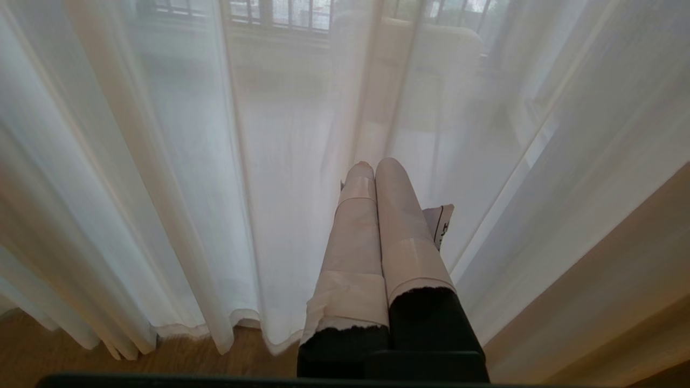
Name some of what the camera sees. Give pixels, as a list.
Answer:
- curtain folds (162, 162)
- thicker beige drape (620, 302)

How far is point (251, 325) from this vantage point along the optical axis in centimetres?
112.9
